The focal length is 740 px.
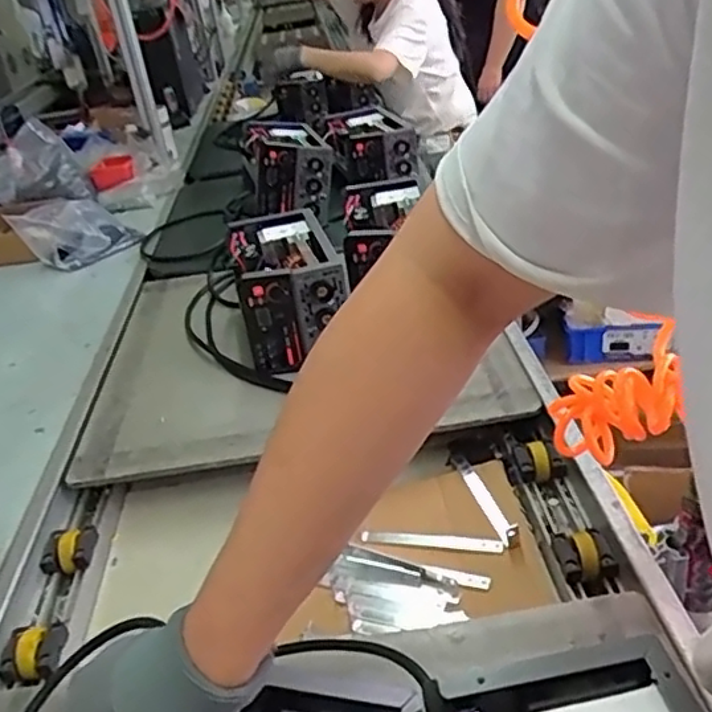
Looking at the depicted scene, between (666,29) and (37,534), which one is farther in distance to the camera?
(37,534)

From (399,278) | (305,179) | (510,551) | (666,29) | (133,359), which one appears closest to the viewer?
(666,29)

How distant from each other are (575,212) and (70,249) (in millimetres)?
1403

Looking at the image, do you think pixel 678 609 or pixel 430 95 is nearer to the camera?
pixel 678 609

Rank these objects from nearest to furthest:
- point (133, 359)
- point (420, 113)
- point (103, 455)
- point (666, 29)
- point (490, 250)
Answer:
point (666, 29) < point (490, 250) < point (103, 455) < point (133, 359) < point (420, 113)

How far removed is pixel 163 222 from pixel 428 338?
147.3 centimetres

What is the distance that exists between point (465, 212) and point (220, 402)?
0.718m

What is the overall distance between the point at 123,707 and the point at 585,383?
0.449 m

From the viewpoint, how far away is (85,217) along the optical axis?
1.542m

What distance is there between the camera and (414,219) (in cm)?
37.4

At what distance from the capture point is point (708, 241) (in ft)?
0.833

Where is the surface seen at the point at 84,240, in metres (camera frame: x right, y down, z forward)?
(-0.567, -0.241, 1.535)

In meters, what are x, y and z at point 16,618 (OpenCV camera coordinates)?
(-0.348, 0.269, 0.757)

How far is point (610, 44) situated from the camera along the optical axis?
0.262 m

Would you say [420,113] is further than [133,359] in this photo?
Yes

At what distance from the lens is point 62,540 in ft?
2.734

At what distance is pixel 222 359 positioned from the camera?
107.5cm

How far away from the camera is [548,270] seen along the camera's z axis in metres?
0.328

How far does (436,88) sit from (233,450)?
1586mm

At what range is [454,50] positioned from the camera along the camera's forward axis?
220.7 cm

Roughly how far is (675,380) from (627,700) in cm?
26.2

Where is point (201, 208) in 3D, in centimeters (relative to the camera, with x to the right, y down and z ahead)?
(-37.3, -35.7, 178.1)

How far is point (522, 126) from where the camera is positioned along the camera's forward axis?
30.5cm
